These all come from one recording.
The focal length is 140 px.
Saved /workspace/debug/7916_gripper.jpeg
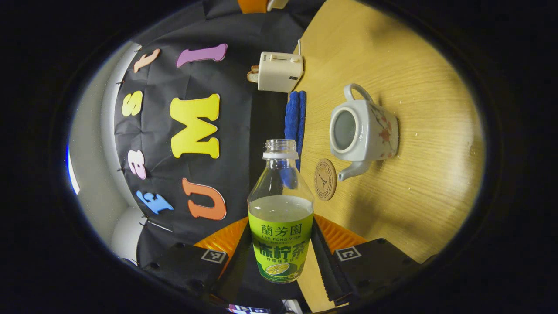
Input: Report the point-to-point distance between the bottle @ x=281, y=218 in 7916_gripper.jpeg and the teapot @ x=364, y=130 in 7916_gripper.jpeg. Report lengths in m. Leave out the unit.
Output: 0.096
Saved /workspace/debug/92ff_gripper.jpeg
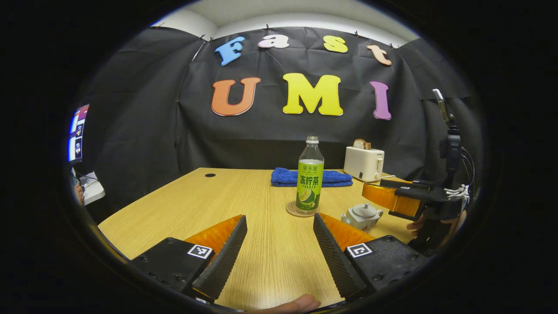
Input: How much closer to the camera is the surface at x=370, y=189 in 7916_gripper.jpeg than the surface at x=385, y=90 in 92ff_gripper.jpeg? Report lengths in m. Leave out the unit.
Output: 0.432
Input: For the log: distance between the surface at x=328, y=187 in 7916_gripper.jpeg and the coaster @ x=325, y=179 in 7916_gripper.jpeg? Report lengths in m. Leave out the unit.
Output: 0.021
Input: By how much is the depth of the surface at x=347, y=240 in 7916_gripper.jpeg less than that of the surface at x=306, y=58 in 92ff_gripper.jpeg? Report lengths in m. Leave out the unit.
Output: 0.547
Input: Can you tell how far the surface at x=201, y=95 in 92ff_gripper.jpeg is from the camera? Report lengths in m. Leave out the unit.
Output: 0.671
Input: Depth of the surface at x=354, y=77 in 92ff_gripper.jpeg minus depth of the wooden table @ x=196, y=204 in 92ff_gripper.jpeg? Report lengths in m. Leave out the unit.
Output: 0.312
